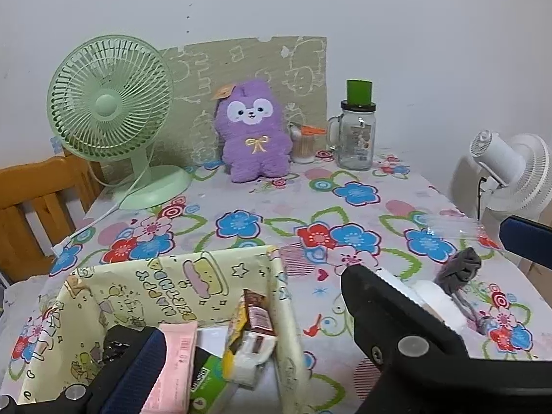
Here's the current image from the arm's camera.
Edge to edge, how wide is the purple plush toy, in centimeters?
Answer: 12.0
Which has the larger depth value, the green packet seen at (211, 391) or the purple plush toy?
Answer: purple plush toy
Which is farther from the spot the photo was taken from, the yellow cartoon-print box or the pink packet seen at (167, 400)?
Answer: yellow cartoon-print box
